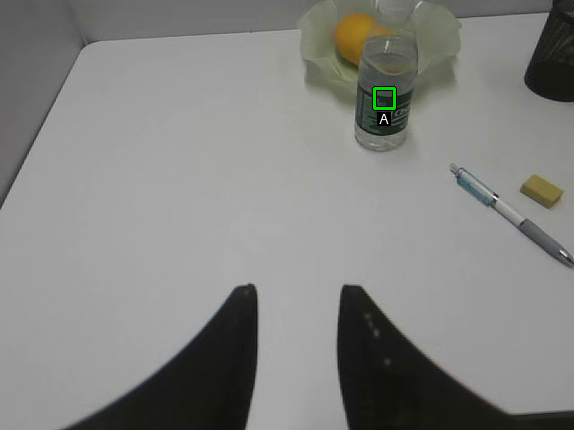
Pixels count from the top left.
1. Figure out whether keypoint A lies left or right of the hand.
From what I can see, right.
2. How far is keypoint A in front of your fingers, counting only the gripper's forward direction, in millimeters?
It's 353mm.
